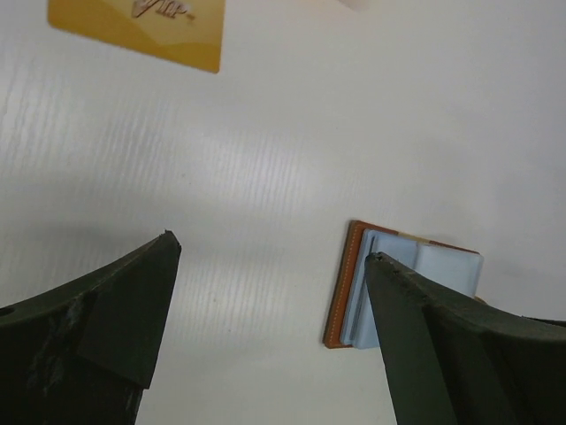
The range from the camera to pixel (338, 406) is 29 centimeters.
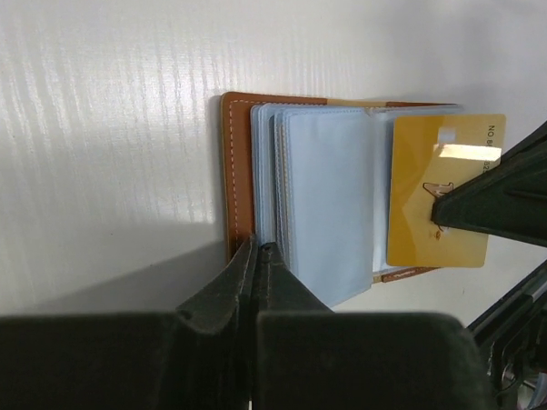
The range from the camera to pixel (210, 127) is 14 centimeters.
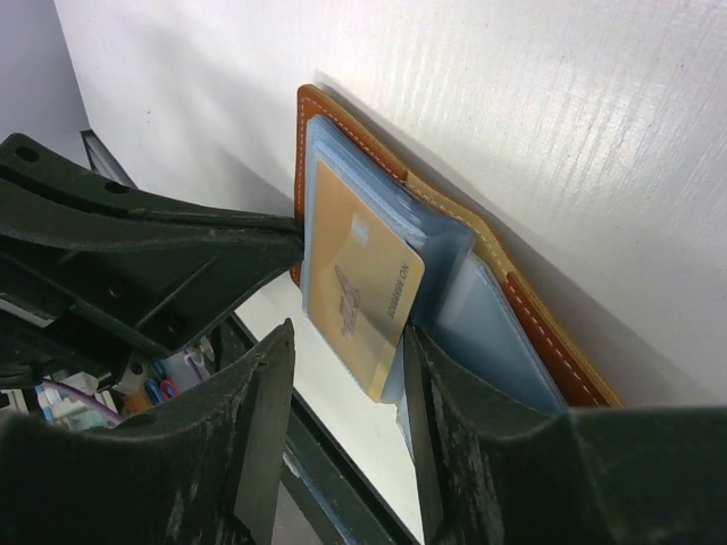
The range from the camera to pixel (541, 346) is 11 centimeters.
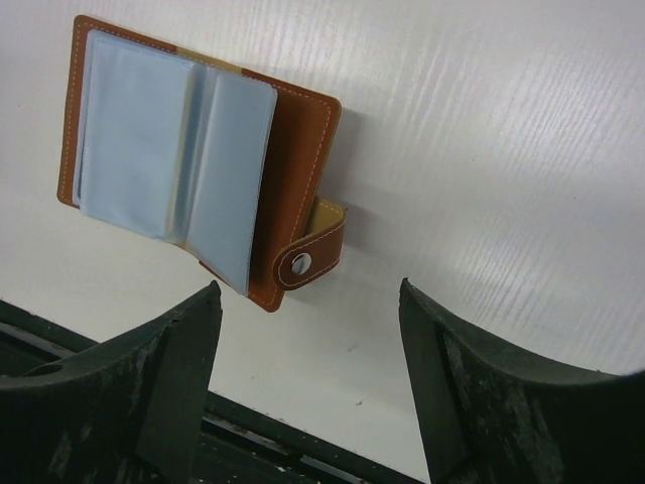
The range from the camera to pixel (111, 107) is 20 centimeters.
